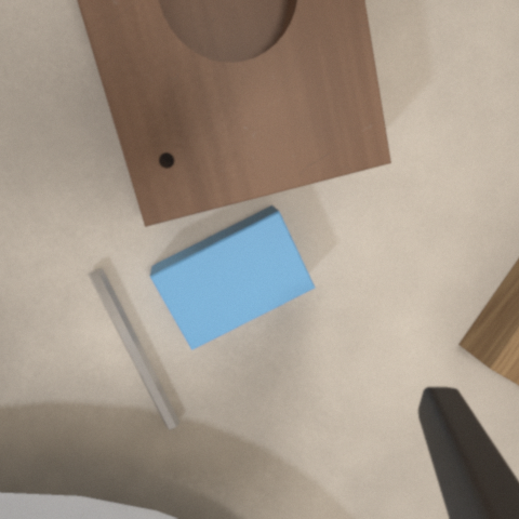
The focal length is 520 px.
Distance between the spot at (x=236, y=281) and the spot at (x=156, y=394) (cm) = 5cm
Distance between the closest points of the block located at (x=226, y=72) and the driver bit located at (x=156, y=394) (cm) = 2cm
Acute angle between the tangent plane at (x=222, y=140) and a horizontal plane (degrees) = 0 deg
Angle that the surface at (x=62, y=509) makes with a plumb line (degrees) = 71 deg
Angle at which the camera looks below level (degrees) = 74 deg
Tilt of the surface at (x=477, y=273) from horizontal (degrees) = 0 deg
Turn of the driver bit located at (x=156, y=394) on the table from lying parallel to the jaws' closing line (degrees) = 68 deg
